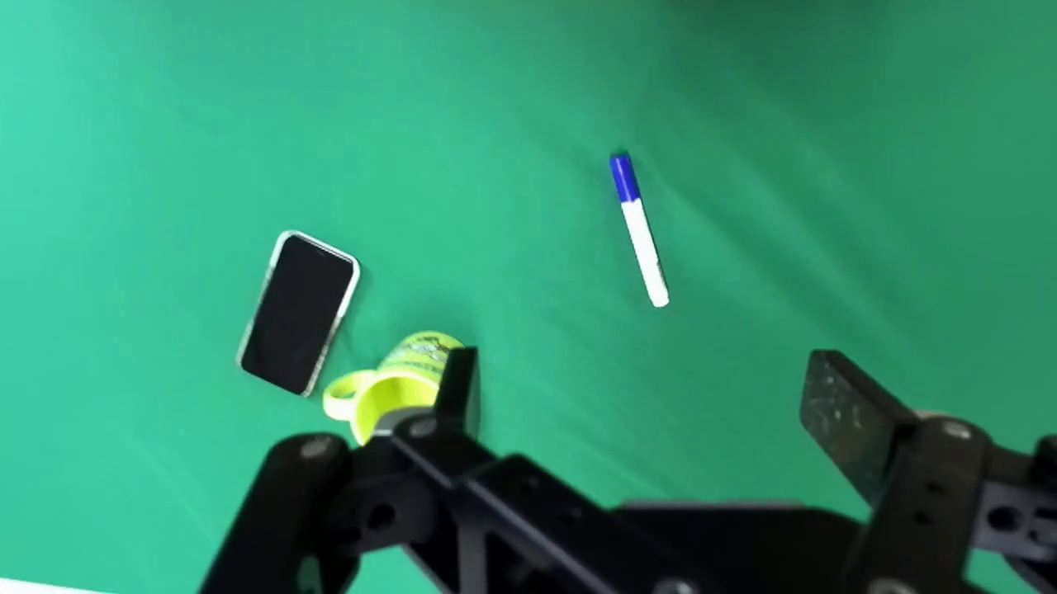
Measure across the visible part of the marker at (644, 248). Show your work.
True size ≈ 13.1 cm
Edge pixels: (617, 155), (661, 306)
Size in pixels = sqrt((661 - 617)^2 + (306 - 155)^2) = 157 px
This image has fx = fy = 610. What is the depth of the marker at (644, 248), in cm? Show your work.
Distance from the camera = focal length * true size / size in pixels = 610 * 13.1 / 157 = 50.9 cm
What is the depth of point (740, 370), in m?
0.538
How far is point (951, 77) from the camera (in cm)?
45.5
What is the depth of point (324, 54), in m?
0.485
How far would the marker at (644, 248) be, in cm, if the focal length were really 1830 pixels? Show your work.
Distance from the camera = focal length * true size / size in pixels = 1830 * 13.1 / 157 = 152.7 cm
